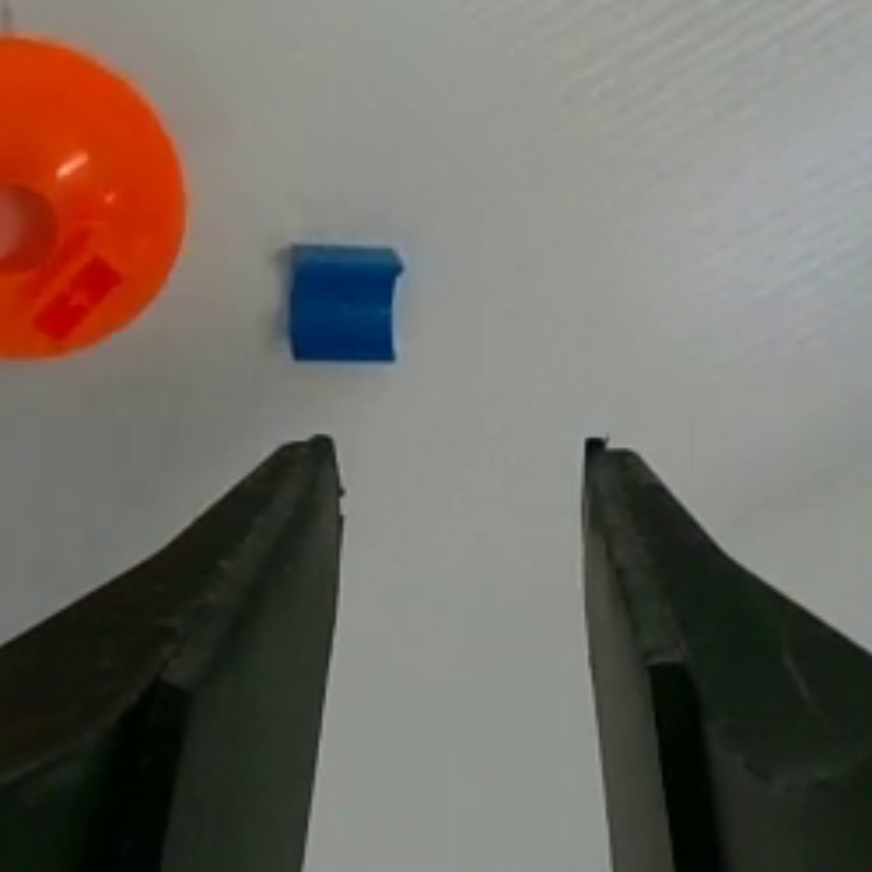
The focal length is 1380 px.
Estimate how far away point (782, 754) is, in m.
0.066
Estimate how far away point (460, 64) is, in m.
0.203
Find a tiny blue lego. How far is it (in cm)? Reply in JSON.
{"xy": [337, 285], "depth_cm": 20.5}
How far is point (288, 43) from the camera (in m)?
0.196
